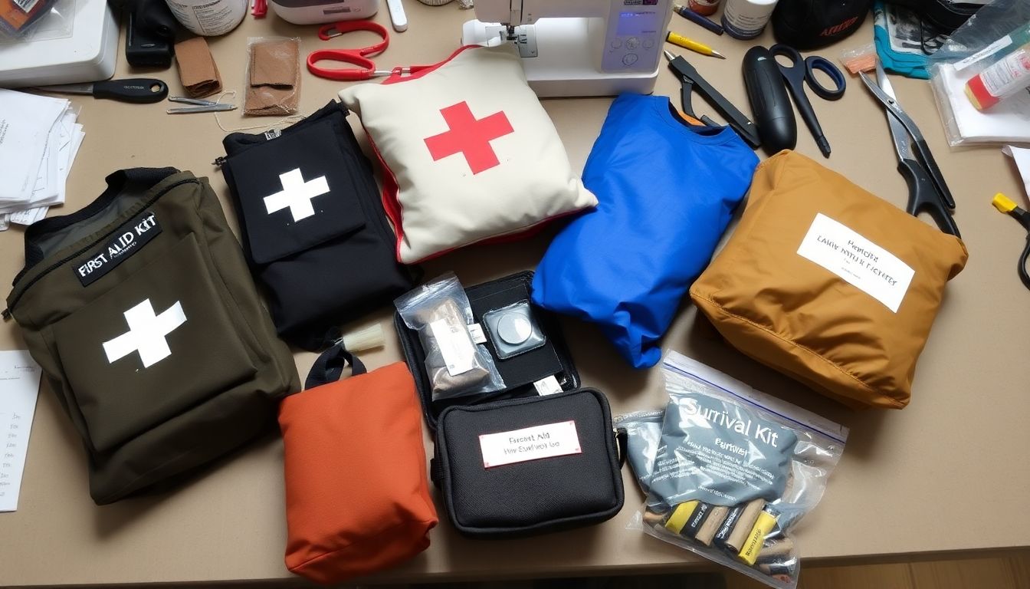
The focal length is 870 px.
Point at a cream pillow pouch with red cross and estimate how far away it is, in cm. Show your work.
Pixel: (466, 153)
Endpoints: (356, 84), (565, 215)
Span in the image = sqrt((565 - 356)^2 + (215 - 84)^2) = 247 px
Real span: about 24.1 cm
Distance = focal length * real span / span in the image = 870 * 24.1 / 247 = 84.9 cm
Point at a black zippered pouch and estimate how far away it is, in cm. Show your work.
Pixel: (312, 226)
Endpoints: (285, 129), (337, 335)
Span in the image = sqrt((337 - 285)^2 + (335 - 129)^2) = 212 px
Real span: about 20.6 cm
Distance = focal length * real span / span in the image = 870 * 20.6 / 212 = 84.5 cm
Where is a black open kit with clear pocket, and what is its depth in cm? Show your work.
Pixel: (520, 426)
Endpoints: (481, 284), (547, 531)
Span in the image = sqrt((547 - 481)^2 + (531 - 284)^2) = 256 px
Real span: about 22.2 cm
Distance = focal length * real span / span in the image = 870 * 22.2 / 256 = 75.4 cm
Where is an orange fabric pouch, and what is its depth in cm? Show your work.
Pixel: (353, 470)
Endpoints: (353, 357), (353, 576)
Span in the image = 576 - 357 = 219 px
Real span: about 18.6 cm
Distance = focal length * real span / span in the image = 870 * 18.6 / 219 = 73.9 cm
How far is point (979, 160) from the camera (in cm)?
93.7
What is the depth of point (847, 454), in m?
0.809
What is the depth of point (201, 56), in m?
0.962
